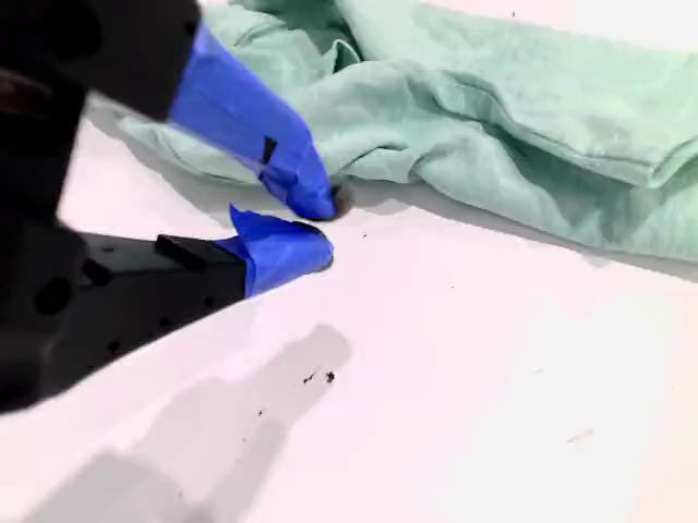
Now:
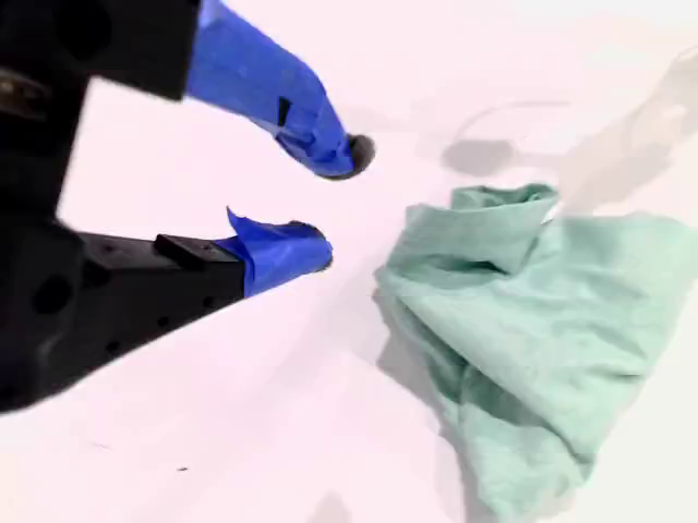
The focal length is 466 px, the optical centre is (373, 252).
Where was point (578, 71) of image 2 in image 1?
out of view
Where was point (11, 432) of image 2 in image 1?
out of view
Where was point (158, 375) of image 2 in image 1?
out of view
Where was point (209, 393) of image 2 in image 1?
out of view
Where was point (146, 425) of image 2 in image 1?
out of view
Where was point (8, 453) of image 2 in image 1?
out of view
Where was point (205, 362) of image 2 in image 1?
out of view
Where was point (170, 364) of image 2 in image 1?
out of view
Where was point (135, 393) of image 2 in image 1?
out of view
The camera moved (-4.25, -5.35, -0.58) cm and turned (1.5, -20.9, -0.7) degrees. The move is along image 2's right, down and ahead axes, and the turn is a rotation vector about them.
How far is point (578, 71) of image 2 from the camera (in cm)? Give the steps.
Same point in image 1: out of view, so can't triangulate
Estimated depth ≈ 32.7 cm
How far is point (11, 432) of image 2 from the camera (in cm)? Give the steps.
Same point in image 1: out of view, so can't triangulate
Estimated depth ≈ 28.5 cm
